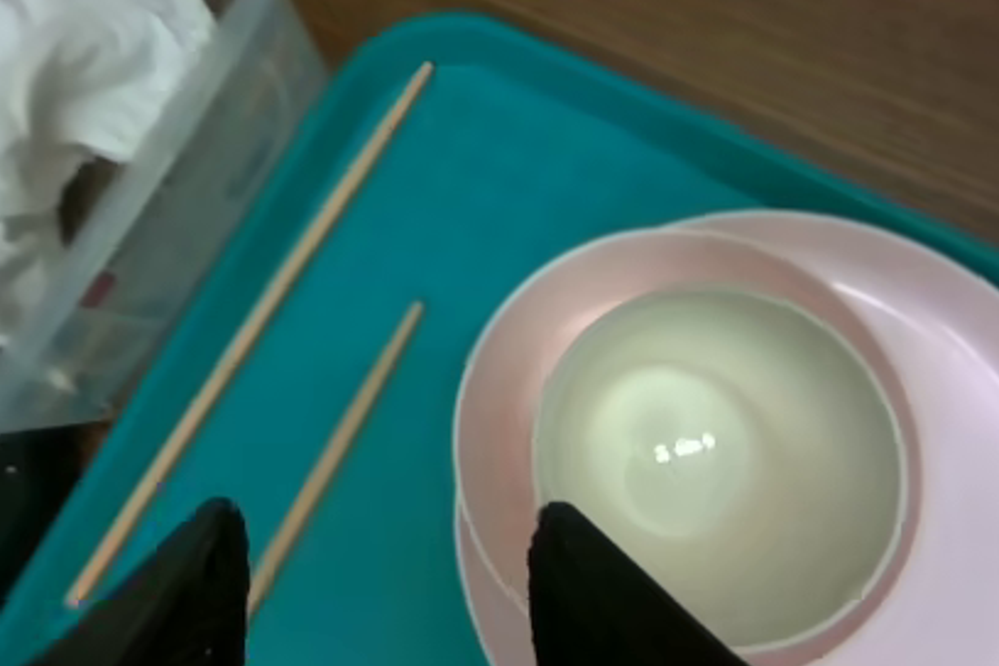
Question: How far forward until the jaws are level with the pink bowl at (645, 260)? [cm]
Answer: 16.0 centimetres

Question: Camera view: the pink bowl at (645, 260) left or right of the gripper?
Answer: Right

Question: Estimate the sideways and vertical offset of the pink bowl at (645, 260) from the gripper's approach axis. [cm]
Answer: 8.2 centimetres to the right / 3.6 centimetres down

